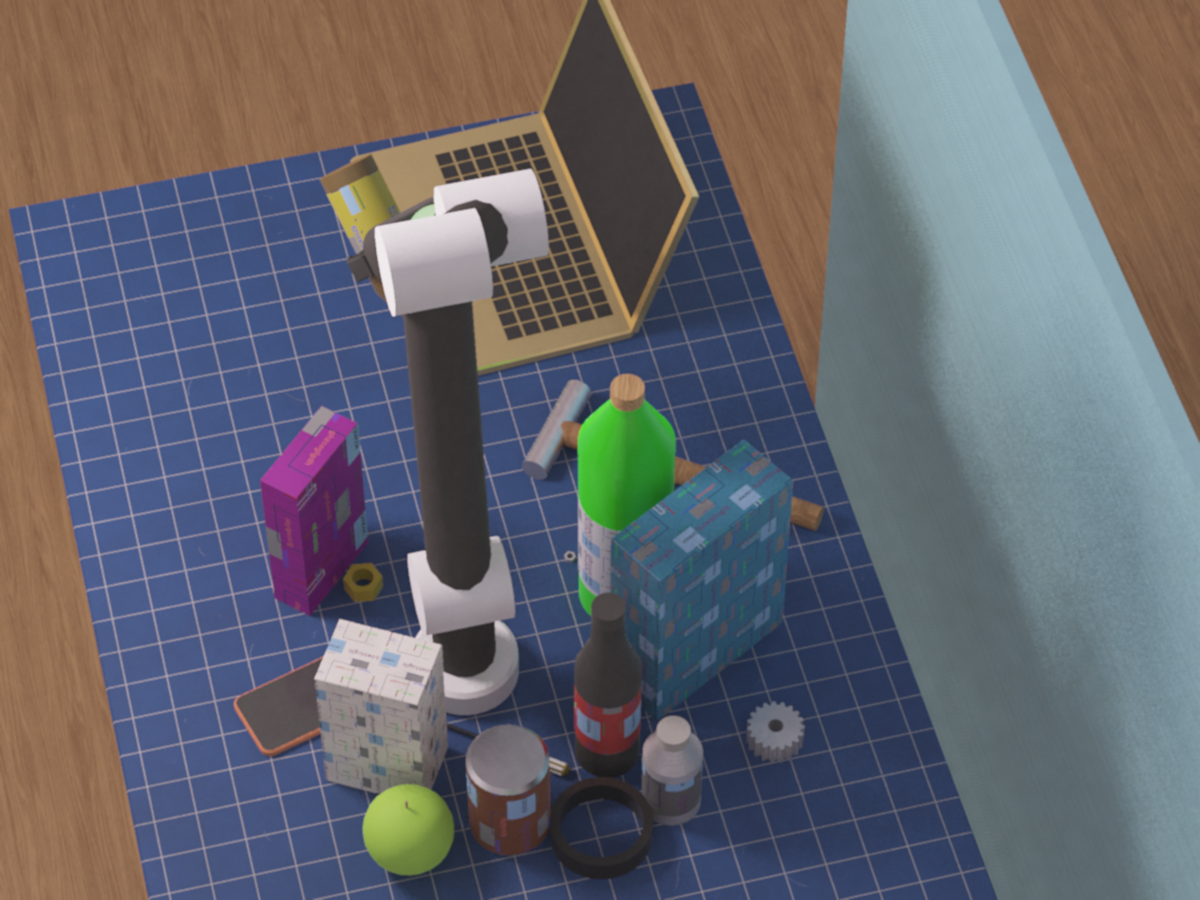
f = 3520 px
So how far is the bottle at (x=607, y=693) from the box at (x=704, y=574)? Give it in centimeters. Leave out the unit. 14
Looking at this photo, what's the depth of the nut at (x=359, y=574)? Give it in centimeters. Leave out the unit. 336
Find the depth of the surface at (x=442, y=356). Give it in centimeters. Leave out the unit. 294
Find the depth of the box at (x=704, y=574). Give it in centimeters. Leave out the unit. 314
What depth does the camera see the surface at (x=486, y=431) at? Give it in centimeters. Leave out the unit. 347
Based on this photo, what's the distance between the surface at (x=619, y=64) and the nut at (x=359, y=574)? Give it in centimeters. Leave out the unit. 59
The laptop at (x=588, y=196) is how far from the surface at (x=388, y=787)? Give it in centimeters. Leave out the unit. 72
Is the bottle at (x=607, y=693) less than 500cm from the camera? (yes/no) yes
